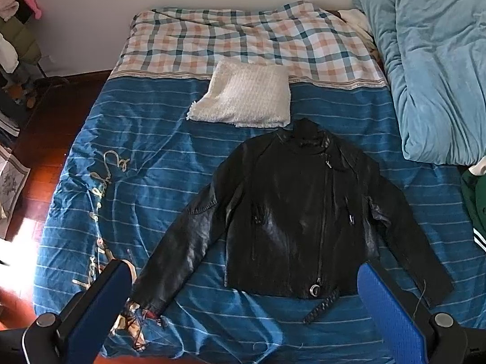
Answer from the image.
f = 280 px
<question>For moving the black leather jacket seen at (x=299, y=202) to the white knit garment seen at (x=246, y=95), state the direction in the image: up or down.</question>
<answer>up</answer>
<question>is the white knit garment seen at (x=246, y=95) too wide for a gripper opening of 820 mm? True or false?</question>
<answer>false</answer>
